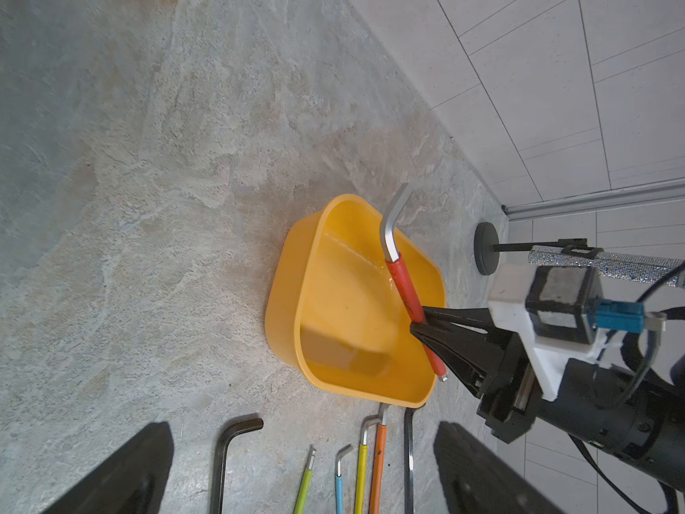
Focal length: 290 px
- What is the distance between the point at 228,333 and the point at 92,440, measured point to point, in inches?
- About 4.2 inches apart.
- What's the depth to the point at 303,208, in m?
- It's 0.301 metres away.
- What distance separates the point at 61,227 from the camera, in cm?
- Maybe 15.4 centimetres.
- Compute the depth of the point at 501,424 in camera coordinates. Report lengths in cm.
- That's 24.0 centimetres.
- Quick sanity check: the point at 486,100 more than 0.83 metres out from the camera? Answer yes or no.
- No
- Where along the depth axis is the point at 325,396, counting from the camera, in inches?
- I'd say 12.2 inches.
